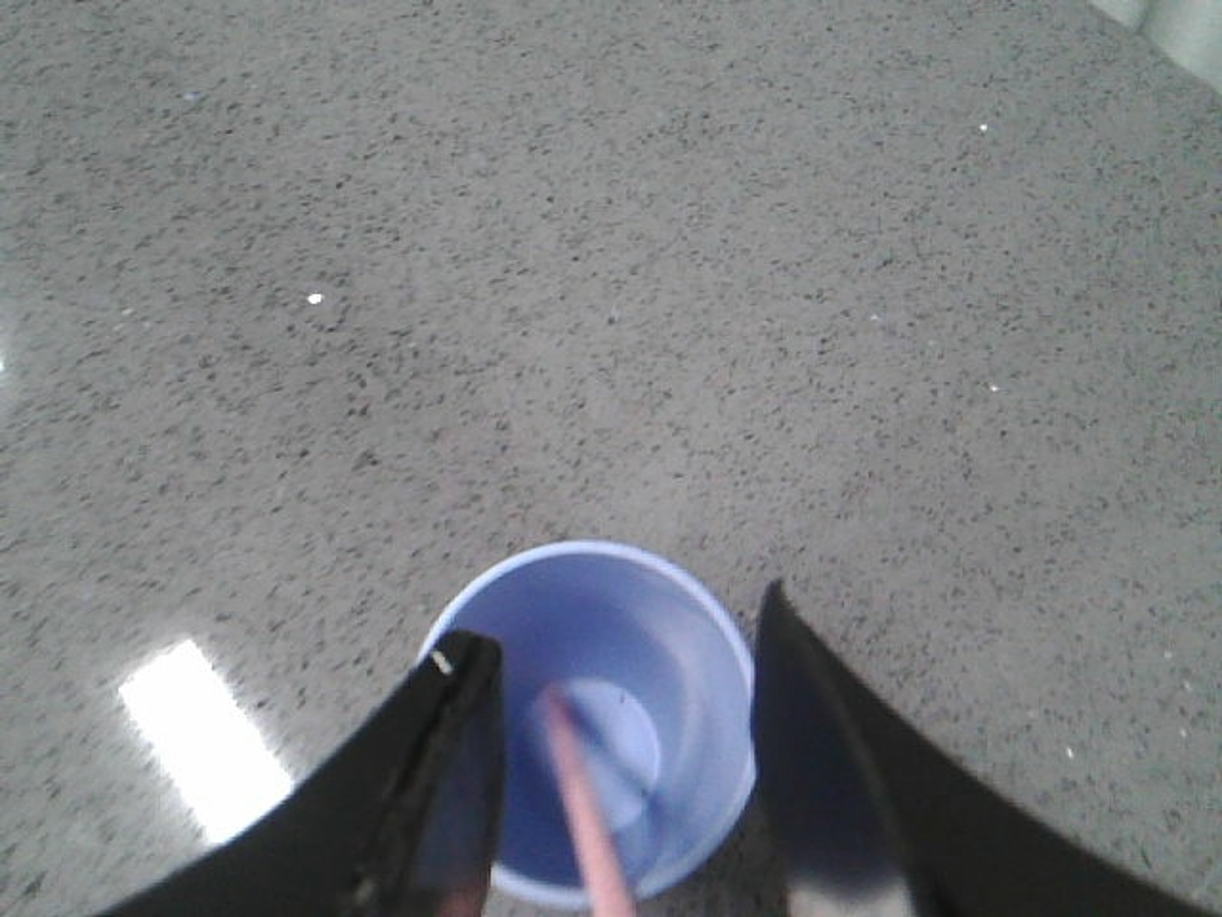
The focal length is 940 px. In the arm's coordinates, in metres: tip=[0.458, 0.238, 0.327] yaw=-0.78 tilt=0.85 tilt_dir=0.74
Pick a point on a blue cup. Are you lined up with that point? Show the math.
Blue cup: at (604, 621)
Where the gripper would land if it went straight down: (599, 809)
Gap right in the picture ≈ 0.002 m
Gap up in the picture ≈ 0.050 m
Picture right, in the arm's axes = (cos(yaw), sin(yaw)) = (cos(-0.78), sin(-0.78)) = (0.711, -0.703)
Picture up, in the arm's axes = (-sin(yaw), cos(yaw)) = (0.703, 0.711)
Move = gap right × picture right + gap up × picture up = 0.002 × (0.711, -0.703) + 0.050 × (0.703, 0.711) = (0.037, 0.034) m
Target = tip + move = (0.458, 0.238) + (0.037, 0.034) = (0.495, 0.272) m
Distance to move = √(0.037² + 0.034²) = 0.050 m
Lined up (within 0.02 m)? 0.050 ≥ 0.02, so no
